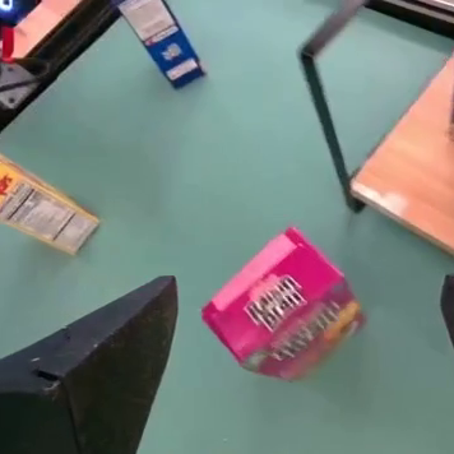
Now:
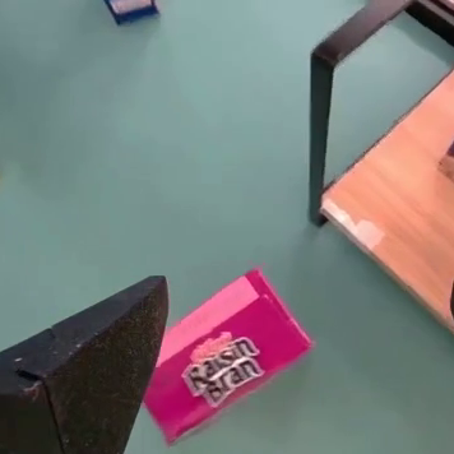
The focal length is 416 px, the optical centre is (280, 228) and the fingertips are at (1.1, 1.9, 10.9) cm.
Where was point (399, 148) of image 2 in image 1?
[411, 129]
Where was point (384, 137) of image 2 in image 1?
[397, 123]
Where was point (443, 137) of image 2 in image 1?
[445, 110]
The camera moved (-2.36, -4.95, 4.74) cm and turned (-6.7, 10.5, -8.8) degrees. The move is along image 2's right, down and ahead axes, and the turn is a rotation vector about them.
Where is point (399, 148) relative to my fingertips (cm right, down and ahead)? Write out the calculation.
Same point in image 1: (411, 129)
Lens distortion: small
With the camera's turn undone = (411, 129) rotated by (6.7, -10.5, 8.8) degrees = (351, 97)
Shift in y = 97 - 148 = -51 px
Pixels from centre = 97 - 228 = -131 px
Depth = (focal length * move down - pixels from centre * move ahead) / shift = (416 * (-4.95) - (-131) * 4.74) / (-51) = (-2059.2 - (-620.94)) / (-51) = -1438.26 / (-51) = 28.2 cm
Right of the camera = (x - centre x) * depth / focal length = (399 - 280) * 28.2 / 416 = 8.1 cm
Down from the camera = (y - centre y) * depth / focal length = (148 - 228) * 28.2 / 416 = -5.4 cm
Offset = (right, down, depth) - fingertips = (8.1, -5.4, 28.2) - (1.1, 1.9, 10.9) = (7.0, -7.3, 17.3) cm
Is that point where the fingertips would close? no
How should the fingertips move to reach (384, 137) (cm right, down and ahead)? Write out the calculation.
Same point in image 1: (397, 123)
Lens distortion: small
With the camera's turn undone = (397, 123) rotated by (6.7, -10.5, 8.8) degrees = (339, 88)
Shift in y = 88 - 137 = -49 px
Pixels from centre = 88 - 228 = -140 px
Depth = (focal length * move down - pixels from centre * move ahead) / shift = (416 * (-4.95) - (-140) * 4.74) / (-49) = (-2059.2 - (-663.6)) / (-49) = -1395.6 / (-49) = 28.5 cm
Right of the camera = (x - centre x) * depth / focal length = (384 - 280) * 28.5 / 416 = 7.1 cm
Down from the camera = (y - centre y) * depth / focal length = (137 - 228) * 28.5 / 416 = -6.2 cm
Offset = (right, down, depth) - fingertips = (7.1, -6.2, 28.5) - (1.1, 1.9, 10.9) = (6.0, -8.1, 17.6) cm
Is that point where the fingertips would close? no
